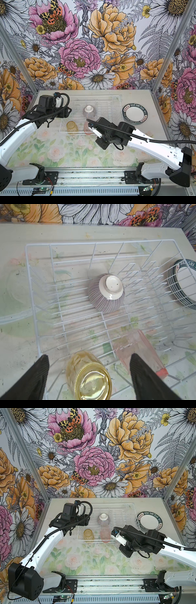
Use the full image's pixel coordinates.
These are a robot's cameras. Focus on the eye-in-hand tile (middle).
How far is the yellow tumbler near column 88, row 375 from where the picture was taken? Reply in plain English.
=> Looks like 17.8 centimeters.
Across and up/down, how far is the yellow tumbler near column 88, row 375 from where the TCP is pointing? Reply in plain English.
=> Slide 0.1 centimeters to the left and 9.6 centimeters down.
